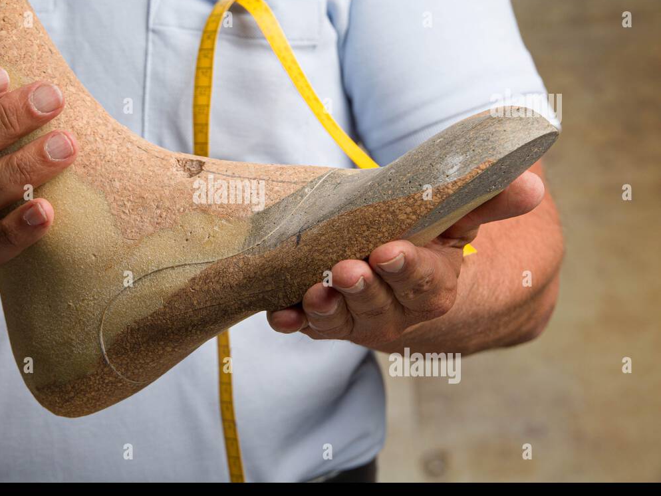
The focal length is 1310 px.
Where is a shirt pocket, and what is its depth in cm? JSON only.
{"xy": [242, 80], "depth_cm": 71.7}
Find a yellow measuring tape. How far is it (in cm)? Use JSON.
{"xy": [203, 148], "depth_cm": 70.7}
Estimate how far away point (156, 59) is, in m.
0.710
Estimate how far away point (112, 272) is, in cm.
60.5
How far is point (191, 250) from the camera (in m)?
0.596
